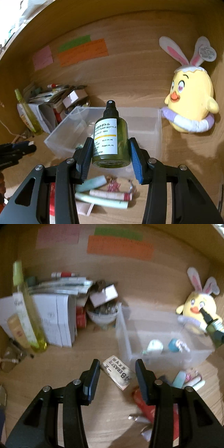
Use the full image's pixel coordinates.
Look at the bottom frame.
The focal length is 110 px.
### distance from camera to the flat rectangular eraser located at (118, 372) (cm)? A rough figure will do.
12 centimeters

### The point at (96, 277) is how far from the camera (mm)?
296 millimeters

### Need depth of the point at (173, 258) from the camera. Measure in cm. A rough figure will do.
26 centimeters

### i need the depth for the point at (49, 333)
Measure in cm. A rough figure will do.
22 centimeters

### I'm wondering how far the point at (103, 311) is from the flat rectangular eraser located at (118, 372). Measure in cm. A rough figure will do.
19 centimeters

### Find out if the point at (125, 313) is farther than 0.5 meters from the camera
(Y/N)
N

